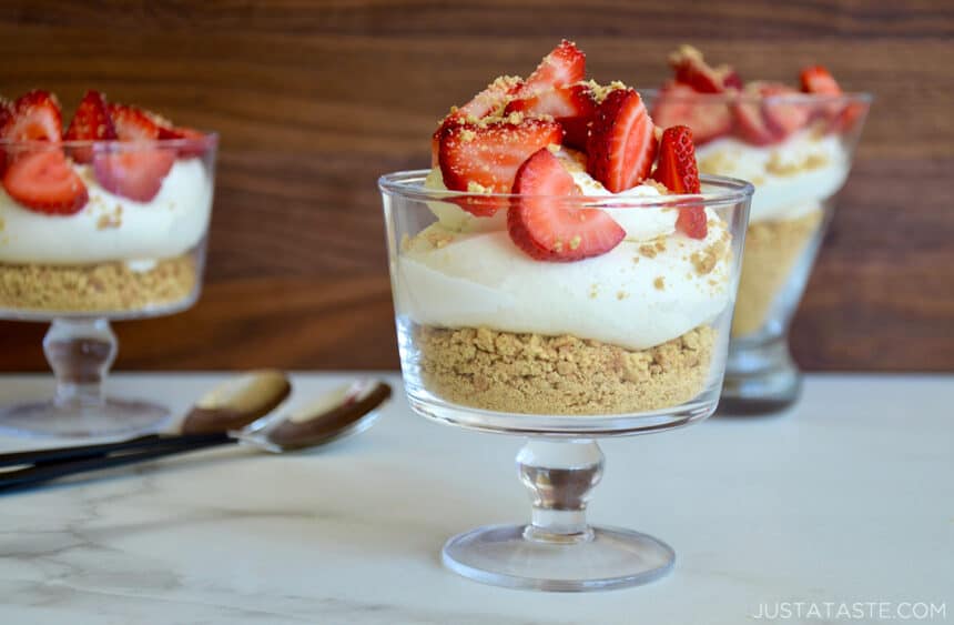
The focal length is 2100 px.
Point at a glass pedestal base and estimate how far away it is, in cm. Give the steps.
Location: (557, 558)
Edge pixels: (442, 554), (675, 561)
Size in pixels = sqrt((675 - 442)**2 + (561 - 554)**2) = 233 px
Real size ~ 6.3 cm
Depth = focal length * real size / size in pixels = 2100 * 6.3 / 233 = 56.8 cm
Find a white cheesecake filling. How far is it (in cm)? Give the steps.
Location: (568, 291)
Edge pixels: (398, 274), (728, 281)
Size in pixels = sqrt((728 - 398)**2 + (281 - 274)**2) = 330 px
Real size ~ 8.4 cm
Depth = focal length * real size / size in pixels = 2100 * 8.4 / 330 = 53.5 cm
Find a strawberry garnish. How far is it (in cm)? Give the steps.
Location: (491, 152)
Edge pixels: (440, 170), (560, 128)
Size in pixels = sqrt((560 - 440)**2 + (170 - 128)**2) = 127 px
Real size ~ 3.3 cm
Depth = focal length * real size / size in pixels = 2100 * 3.3 / 127 = 54.6 cm
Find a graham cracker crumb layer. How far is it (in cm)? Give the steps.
Location: (561, 372)
Edge pixels: (422, 368), (708, 376)
Size in pixels = sqrt((708 - 422)**2 + (376 - 368)**2) = 286 px
Real size ~ 7.4 cm
Depth = focal length * real size / size in pixels = 2100 * 7.4 / 286 = 54.3 cm
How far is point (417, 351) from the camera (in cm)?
56.0
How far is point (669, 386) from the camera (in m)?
0.550
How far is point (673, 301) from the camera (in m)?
0.542
